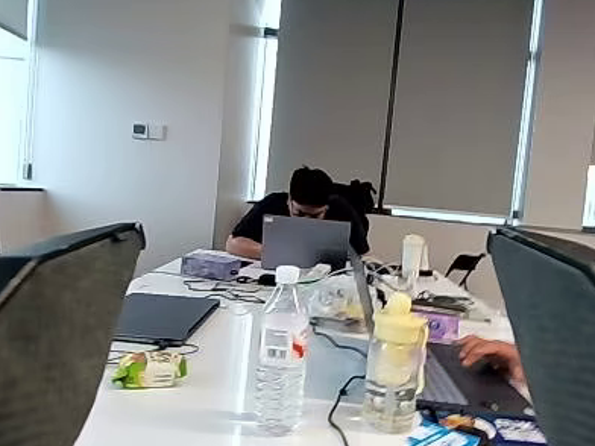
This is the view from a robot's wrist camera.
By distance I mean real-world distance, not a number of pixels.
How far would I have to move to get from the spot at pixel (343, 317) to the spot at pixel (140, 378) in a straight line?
Approximately 535 millimetres.

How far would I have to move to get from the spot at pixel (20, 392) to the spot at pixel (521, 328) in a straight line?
Approximately 80 millimetres.

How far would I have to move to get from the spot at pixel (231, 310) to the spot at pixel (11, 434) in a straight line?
Approximately 1129 millimetres.

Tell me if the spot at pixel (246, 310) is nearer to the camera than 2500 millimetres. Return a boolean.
true

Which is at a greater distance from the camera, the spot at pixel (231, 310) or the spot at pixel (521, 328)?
I think the spot at pixel (231, 310).

